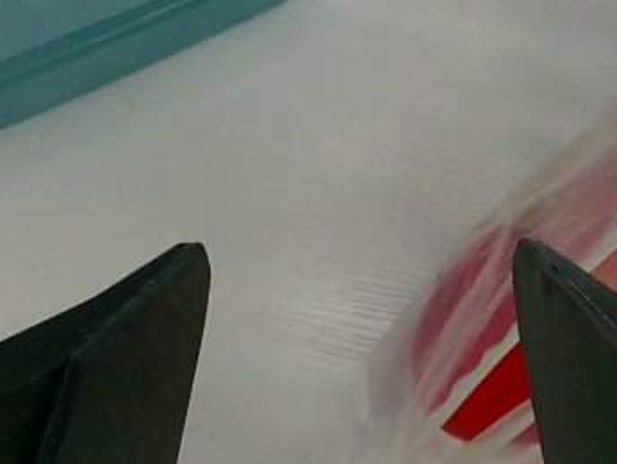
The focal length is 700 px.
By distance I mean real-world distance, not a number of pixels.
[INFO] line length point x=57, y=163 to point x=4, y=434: 40 cm
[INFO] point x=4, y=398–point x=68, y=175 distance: 40 cm
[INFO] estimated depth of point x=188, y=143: 46 cm
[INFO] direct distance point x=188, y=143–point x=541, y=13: 30 cm
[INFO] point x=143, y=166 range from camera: 45 cm
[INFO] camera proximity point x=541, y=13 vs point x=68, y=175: point x=68, y=175
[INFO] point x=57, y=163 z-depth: 45 cm
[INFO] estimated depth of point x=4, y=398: 7 cm
